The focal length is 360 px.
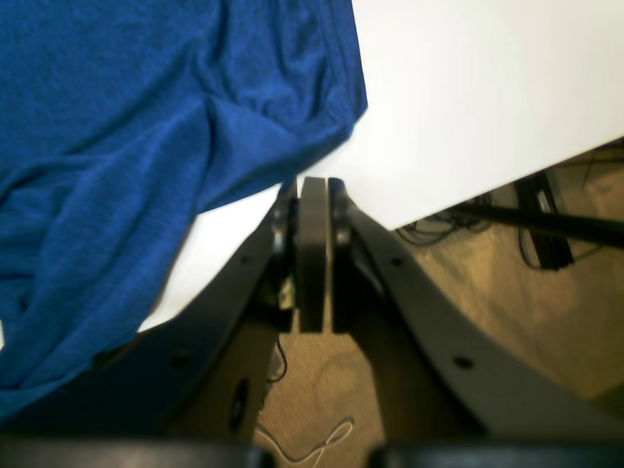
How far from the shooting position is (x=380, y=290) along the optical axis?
0.248ft

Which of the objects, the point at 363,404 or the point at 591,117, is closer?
the point at 591,117

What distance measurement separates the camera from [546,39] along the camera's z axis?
0.810 ft

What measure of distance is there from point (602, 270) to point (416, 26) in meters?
1.230

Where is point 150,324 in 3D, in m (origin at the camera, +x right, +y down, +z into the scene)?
(-0.114, 0.064, 0.253)

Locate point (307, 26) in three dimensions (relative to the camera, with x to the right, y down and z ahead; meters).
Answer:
(-0.003, -0.138, 0.237)

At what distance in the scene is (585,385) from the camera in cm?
113.6

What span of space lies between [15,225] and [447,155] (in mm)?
294

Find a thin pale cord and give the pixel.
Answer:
(296, 460)

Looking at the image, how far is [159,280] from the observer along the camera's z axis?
24.3 cm

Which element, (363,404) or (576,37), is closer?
(576,37)

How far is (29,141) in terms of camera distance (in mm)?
232

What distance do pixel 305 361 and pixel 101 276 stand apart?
882 millimetres

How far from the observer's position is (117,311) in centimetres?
24.2

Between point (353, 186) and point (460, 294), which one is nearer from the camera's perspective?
point (353, 186)

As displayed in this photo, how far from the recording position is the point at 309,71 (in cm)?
23.9

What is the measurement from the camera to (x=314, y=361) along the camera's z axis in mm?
1044

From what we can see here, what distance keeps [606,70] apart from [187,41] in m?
0.296
